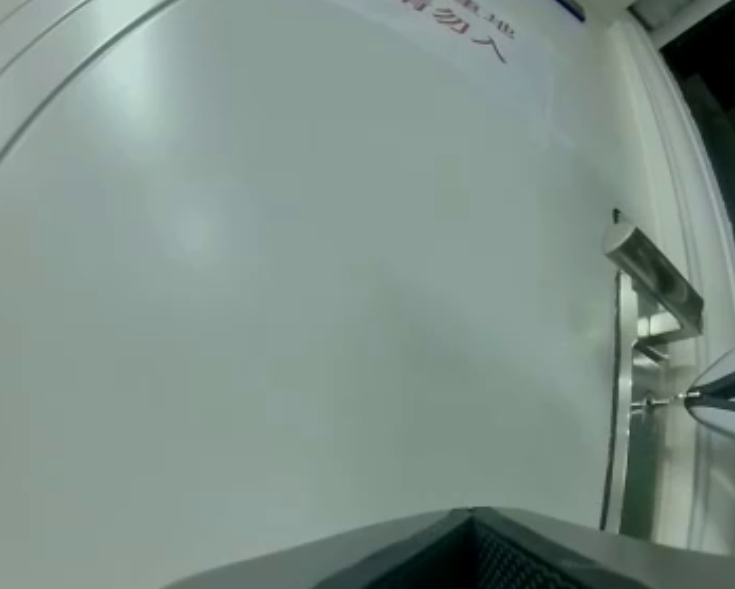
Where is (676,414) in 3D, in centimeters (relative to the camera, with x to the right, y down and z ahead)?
(26.4, 9.7, 17.6)

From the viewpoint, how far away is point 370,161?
0.622ft

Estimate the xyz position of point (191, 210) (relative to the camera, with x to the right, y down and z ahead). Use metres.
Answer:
(-0.084, -0.041, 0.154)

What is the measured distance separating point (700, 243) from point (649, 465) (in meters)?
0.276

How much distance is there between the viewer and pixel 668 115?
1.173ft

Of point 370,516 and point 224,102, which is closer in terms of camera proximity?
point 370,516

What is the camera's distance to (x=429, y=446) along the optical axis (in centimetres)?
14.2

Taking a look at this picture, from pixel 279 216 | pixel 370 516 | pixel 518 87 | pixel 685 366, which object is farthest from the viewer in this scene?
pixel 518 87

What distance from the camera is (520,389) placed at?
0.539ft

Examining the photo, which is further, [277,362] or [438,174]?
[438,174]

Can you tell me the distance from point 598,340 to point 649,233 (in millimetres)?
192

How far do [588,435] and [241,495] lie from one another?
0.208 m

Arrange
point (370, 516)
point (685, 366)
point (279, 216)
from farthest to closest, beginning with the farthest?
point (685, 366) > point (279, 216) > point (370, 516)

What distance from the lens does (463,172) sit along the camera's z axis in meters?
0.208

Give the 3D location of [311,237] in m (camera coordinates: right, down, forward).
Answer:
(-0.028, -0.028, 0.164)

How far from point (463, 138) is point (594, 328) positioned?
0.570ft

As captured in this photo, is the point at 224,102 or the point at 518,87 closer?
the point at 224,102

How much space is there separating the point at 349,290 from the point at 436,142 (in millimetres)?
125

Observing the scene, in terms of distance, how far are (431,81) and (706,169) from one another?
46.2cm

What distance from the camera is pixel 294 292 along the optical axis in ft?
0.501

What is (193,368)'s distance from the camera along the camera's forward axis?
0.132 metres

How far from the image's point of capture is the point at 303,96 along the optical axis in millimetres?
194

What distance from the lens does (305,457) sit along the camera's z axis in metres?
0.129
